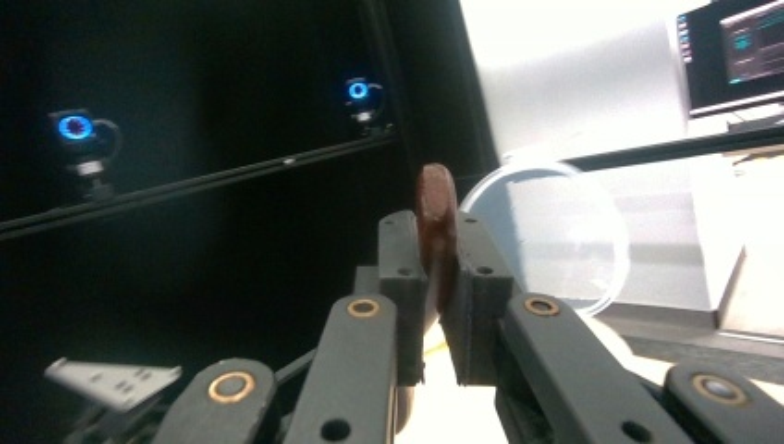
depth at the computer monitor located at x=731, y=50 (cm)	121.2
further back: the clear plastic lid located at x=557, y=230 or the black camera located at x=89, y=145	black camera
